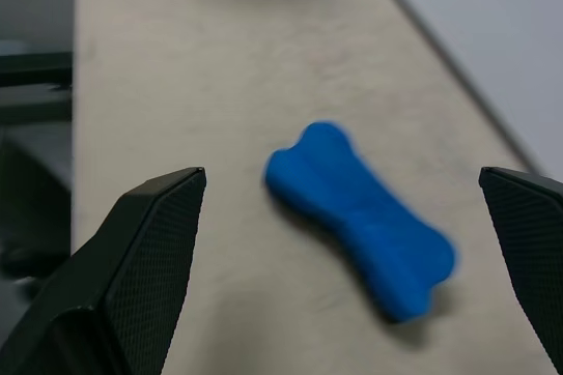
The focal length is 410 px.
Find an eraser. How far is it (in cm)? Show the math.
Position in the image: (361, 235)
Edge pixels: (293, 145), (431, 291)
Size in the image = sqrt((431 - 293)^2 + (291 - 145)^2) = 201 px
Physical size: about 7.4 cm
Depth = focal length * physical size / size in the image = 410 * 7.4 / 201 = 15.1 cm
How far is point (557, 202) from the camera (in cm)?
7.4
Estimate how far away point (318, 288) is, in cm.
14.9
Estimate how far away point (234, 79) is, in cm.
18.9
